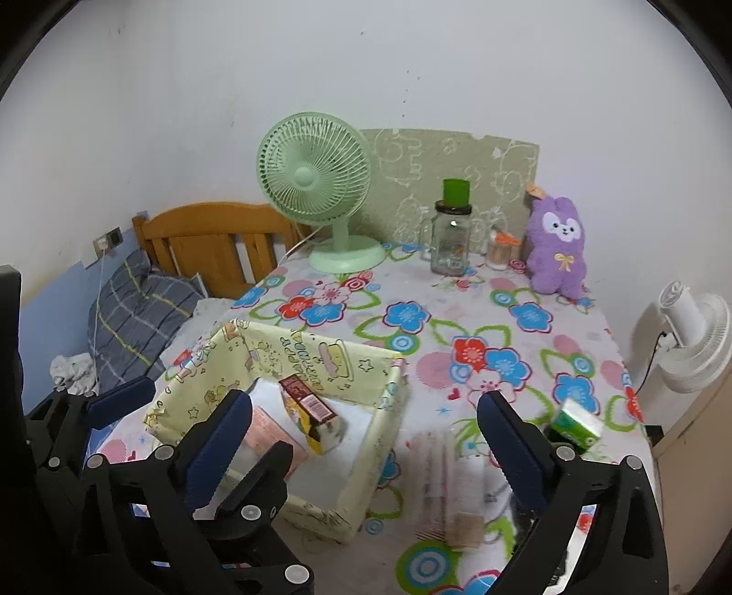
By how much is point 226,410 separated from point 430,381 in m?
0.28

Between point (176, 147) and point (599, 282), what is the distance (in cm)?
136.5

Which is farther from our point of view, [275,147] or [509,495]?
[275,147]

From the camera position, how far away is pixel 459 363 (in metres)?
0.35

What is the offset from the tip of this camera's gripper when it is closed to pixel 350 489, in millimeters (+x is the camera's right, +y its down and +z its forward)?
(-9, 72, 20)

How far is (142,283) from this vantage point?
89.6 cm

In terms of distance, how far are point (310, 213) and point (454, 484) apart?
45.9 centimetres

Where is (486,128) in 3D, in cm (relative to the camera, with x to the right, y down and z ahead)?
(25.8, -38.9, 45.8)

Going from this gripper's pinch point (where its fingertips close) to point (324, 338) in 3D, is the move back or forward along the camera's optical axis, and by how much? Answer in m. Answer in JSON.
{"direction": "forward", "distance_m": 0.131}

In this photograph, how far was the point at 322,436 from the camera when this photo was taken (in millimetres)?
232

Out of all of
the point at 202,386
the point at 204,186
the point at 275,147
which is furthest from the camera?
the point at 204,186

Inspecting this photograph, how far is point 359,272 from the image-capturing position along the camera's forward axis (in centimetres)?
56.8

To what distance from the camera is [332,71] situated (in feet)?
1.54

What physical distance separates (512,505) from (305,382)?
0.25m

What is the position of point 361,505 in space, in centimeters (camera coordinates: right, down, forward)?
(-0.2, 14.1, 17.3)

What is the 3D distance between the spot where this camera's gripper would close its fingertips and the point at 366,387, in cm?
14.4

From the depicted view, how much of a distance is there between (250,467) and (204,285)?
93.4cm

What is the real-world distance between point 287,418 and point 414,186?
0.54m

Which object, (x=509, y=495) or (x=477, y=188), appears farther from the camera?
(x=477, y=188)

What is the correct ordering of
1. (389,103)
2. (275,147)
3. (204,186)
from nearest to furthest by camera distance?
(275,147)
(389,103)
(204,186)

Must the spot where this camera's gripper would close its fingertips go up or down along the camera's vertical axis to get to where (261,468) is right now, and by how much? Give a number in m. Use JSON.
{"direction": "down", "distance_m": 0.024}

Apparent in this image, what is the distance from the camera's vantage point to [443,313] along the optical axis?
0.44 m

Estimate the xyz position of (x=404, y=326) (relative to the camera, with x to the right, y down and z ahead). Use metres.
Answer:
(0.061, 0.019, 0.421)

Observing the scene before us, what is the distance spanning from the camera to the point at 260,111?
0.57 m

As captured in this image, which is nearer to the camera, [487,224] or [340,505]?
[340,505]

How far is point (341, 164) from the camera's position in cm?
40.7

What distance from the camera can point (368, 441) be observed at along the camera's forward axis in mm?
174
